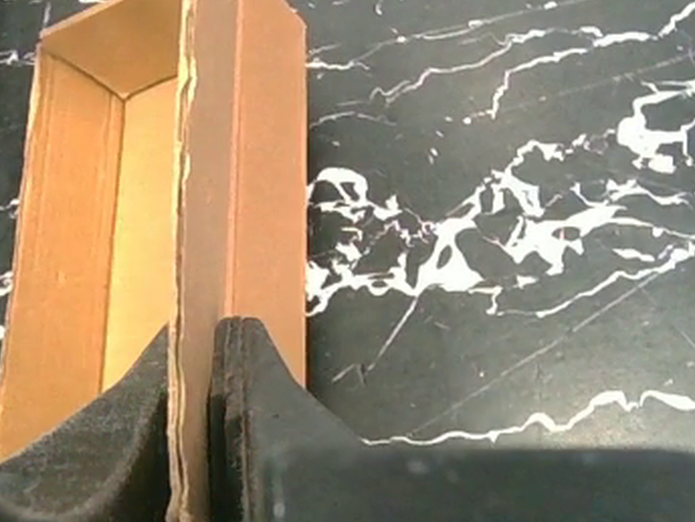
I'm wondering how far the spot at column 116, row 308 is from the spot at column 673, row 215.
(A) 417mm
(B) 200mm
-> B
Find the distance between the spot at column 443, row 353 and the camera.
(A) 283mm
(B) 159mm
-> A
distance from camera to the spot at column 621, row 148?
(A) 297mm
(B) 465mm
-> A
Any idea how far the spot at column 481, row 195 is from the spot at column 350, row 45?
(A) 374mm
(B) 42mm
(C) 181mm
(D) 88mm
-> D
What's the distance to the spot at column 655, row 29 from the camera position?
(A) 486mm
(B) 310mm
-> B
